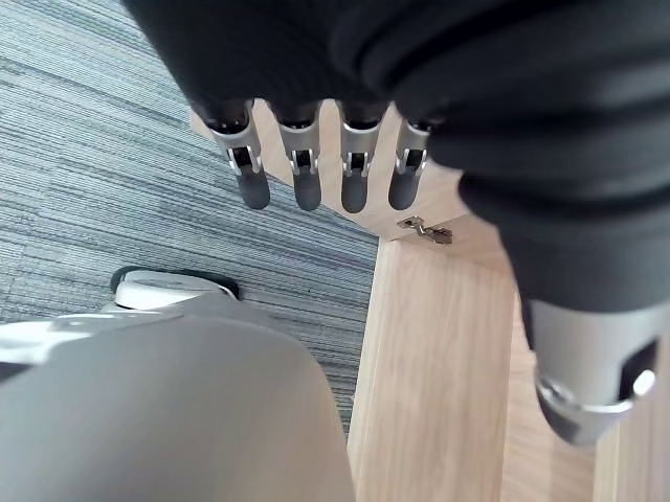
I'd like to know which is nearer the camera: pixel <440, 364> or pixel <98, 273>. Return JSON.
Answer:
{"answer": "pixel <98, 273>"}
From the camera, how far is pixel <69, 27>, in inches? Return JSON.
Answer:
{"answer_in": 20.9}
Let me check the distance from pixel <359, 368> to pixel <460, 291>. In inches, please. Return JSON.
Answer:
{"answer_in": 11.0}
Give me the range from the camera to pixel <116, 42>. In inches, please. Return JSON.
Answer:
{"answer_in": 22.0}
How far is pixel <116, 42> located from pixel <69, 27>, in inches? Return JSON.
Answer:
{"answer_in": 2.8}
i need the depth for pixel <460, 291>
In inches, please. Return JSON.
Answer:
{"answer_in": 27.9}
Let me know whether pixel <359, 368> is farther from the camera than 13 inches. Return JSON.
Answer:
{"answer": true}
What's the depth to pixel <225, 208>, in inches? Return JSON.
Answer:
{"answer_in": 23.4}
